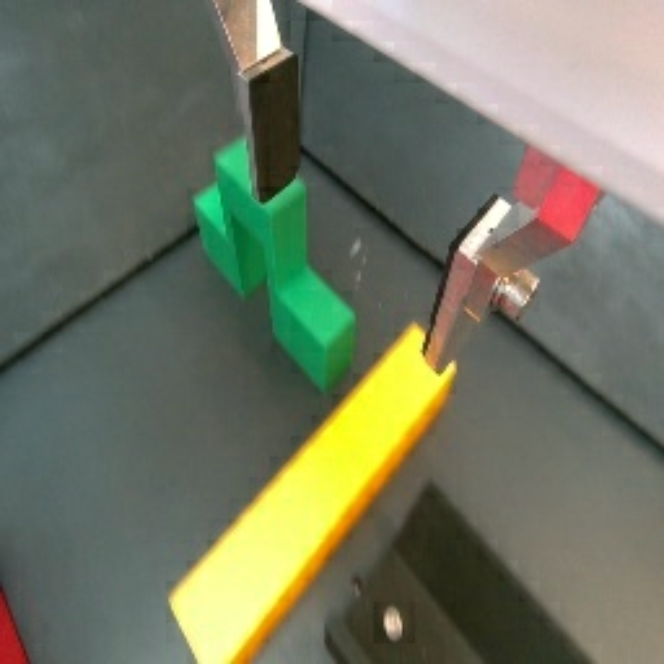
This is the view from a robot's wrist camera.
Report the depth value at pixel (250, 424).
29 cm
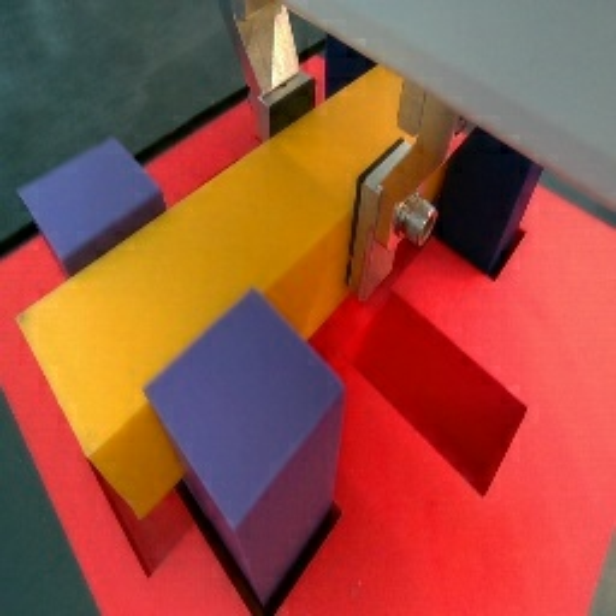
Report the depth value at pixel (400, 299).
16 cm
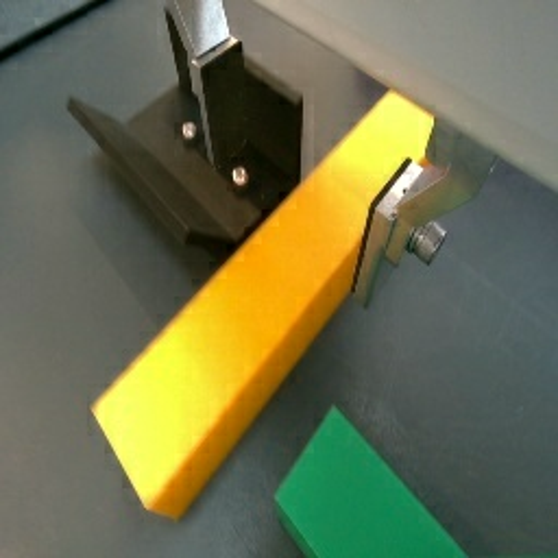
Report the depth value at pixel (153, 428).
12 cm
